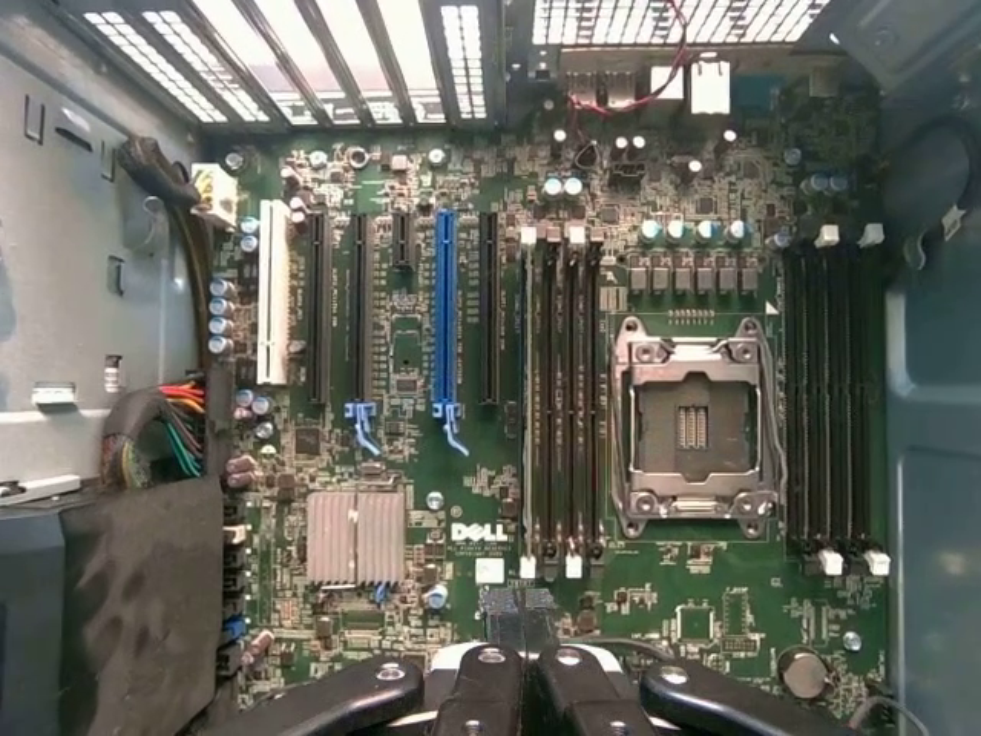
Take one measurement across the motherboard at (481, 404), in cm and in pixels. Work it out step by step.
Physical size ≈ 30.5 cm
Endpoints: (236, 408), (880, 398)
Size in pixels = √((880 − 236)² + (408 − 398)²) = 644 px
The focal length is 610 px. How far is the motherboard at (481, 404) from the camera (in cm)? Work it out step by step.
Depth = focal length × physical size ÷ size in pixels = 610 × 30.5 ÷ 644 = 28.9 cm
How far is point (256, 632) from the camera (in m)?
0.288
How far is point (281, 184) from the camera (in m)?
0.296
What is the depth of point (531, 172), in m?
0.293
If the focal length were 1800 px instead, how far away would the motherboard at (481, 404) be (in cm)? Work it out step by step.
Depth = focal length × physical size ÷ size in pixels = 1800 × 30.5 ÷ 644 = 85.2 cm
